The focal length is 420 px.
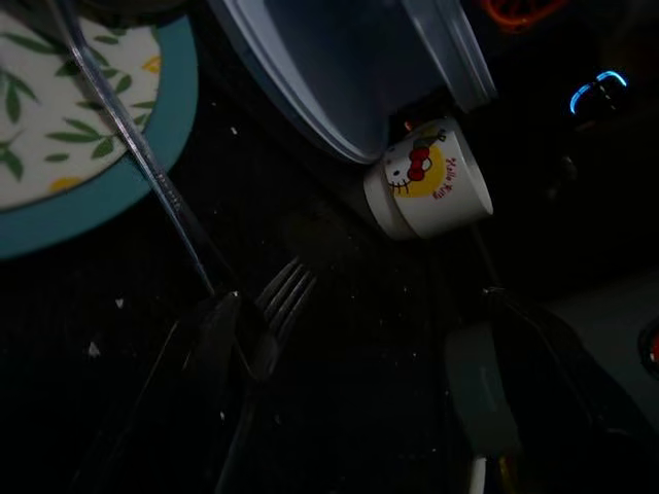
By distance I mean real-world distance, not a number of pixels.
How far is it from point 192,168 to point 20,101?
0.217 feet

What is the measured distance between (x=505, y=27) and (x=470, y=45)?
0.068ft

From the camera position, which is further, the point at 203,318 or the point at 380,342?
the point at 380,342

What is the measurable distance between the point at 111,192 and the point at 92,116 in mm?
28

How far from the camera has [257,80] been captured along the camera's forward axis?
24.8 cm

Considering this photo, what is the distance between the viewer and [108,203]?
12.5 centimetres

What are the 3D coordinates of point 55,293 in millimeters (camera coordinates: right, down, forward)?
(-74, 14, 113)

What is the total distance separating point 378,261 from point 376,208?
49 millimetres

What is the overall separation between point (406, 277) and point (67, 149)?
0.29 metres

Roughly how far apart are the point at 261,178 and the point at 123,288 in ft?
0.35

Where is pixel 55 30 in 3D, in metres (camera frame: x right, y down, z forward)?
(-0.089, -0.070, 0.136)

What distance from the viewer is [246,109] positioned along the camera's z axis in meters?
0.23

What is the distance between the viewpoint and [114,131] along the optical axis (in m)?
0.14

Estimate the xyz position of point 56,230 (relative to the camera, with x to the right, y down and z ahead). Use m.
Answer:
(-0.072, -0.003, 0.110)

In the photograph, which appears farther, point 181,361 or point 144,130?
point 144,130

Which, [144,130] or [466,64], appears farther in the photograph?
[466,64]

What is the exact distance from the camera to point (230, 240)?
179mm

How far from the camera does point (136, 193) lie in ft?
0.44

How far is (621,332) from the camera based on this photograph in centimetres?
33.1

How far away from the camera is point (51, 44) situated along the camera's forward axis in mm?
133

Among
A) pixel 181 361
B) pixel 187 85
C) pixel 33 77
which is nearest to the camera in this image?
pixel 181 361

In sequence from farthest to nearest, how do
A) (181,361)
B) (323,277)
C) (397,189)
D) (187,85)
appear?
(397,189) → (323,277) → (187,85) → (181,361)

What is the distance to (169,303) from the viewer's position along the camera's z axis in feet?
0.46
